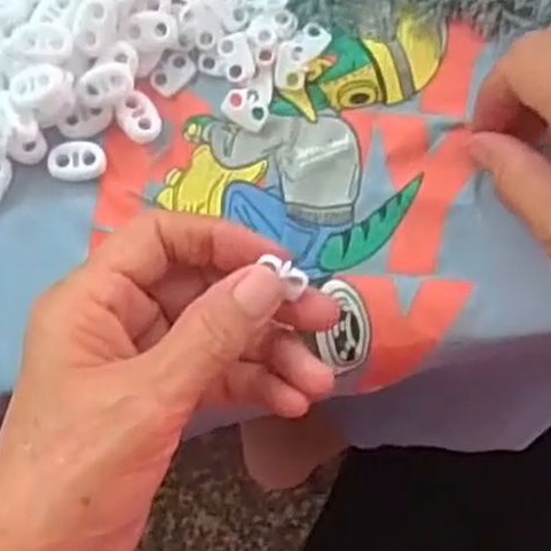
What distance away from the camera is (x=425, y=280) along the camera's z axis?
32.6 cm

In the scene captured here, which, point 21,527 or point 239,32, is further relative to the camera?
point 239,32

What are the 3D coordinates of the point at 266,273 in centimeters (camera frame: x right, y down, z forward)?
(-0.3, -0.1, 27.6)

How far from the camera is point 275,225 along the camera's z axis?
1.071ft

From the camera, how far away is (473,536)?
0.449 metres

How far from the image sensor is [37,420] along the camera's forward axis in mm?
245

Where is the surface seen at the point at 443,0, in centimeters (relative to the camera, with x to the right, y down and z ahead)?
(6.6, -11.0, 34.1)

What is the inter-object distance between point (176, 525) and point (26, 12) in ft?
2.032

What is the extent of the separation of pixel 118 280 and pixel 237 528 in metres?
0.621

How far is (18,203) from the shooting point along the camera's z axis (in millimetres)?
324

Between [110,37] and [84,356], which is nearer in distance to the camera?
[84,356]

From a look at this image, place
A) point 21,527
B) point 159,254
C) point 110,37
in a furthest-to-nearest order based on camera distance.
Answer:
1. point 110,37
2. point 159,254
3. point 21,527

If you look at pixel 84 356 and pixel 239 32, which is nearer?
pixel 84 356

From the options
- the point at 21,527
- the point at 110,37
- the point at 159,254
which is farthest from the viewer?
the point at 110,37

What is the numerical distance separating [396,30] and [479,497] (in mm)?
252

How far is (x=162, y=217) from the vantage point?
275mm

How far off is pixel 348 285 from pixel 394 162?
0.176 feet

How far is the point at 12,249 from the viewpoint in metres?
0.319

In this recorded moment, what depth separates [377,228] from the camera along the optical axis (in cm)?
33.1

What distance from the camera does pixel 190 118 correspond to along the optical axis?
33.2 centimetres

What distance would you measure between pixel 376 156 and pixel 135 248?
4.46 inches

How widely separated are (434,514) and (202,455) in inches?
16.52

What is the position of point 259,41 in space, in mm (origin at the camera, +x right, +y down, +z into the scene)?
(-7, -93, 333)
